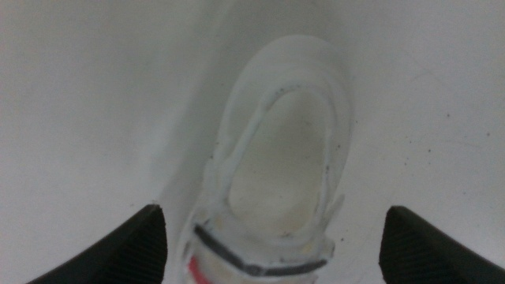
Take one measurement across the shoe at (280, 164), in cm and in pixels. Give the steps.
Actual size ≈ 5.2 cm
Endpoints: (213, 152), (339, 176)
Size in pixels = √((339 − 213)² + (176 − 152)²) = 128 px
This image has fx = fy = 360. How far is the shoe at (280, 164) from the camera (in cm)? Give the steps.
Distance = focal length × actual size ÷ size in pixels = 360 × 5.2 ÷ 128 = 14.6 cm
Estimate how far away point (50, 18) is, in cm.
14.6
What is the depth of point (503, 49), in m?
0.134
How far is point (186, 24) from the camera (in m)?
0.139
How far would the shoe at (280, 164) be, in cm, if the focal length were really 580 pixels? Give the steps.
Distance = focal length × actual size ÷ size in pixels = 580 × 5.2 ÷ 128 = 23.6 cm
